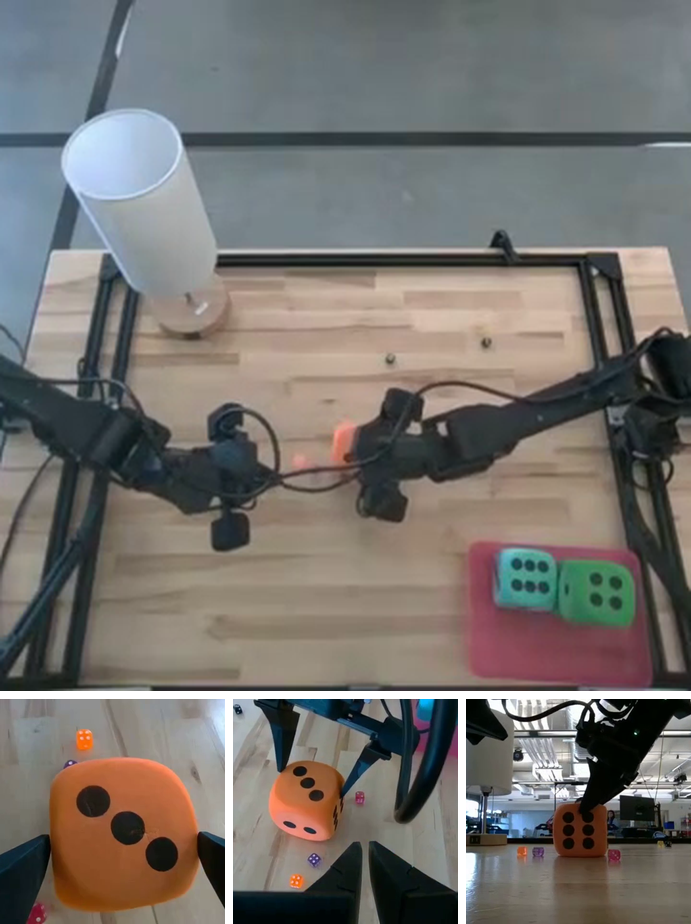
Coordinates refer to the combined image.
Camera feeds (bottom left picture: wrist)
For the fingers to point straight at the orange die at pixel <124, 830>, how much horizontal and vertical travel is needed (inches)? Left 0.1 inches / up 0.4 inches
